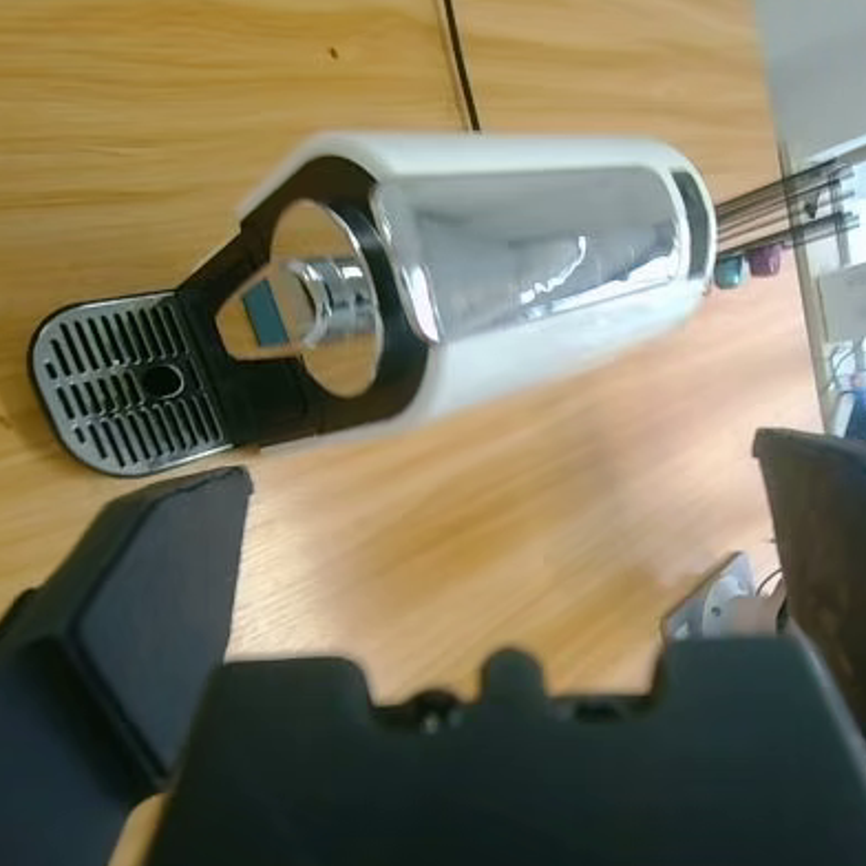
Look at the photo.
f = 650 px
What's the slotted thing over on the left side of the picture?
A drip tray
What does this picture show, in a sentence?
It shows a gripper's view of a white and silver coffee machine on a wood-grain surface.
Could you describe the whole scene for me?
A white, silver and black coffee machine with a slotted drip tray sits on a light wooden surface, appearing tipped sideways in the view. Dark gripper parts fill the bottom of the picture and its lower corners. At the right edge there are some thin dark rods, small teal and purple items, and a blurry bright background.
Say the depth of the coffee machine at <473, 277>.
The coffee machine at <473, 277> appears at a camera distance of 0.220 meters.
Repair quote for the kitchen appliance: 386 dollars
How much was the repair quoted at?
386 dollars
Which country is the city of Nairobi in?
Nairobi is in Kenya.
